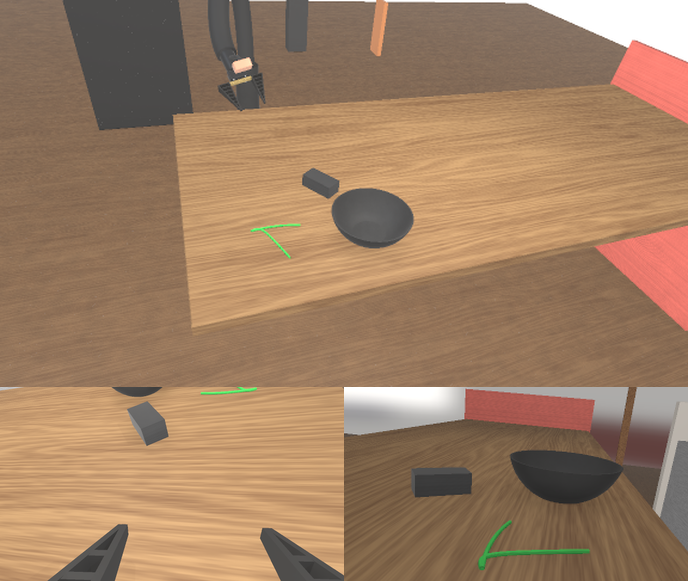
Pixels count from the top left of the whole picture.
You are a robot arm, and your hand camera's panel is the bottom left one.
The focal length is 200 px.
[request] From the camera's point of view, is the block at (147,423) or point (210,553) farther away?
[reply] block at (147,423)
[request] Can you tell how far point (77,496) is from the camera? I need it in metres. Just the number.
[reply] 0.289
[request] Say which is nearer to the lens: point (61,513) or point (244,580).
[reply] point (244,580)
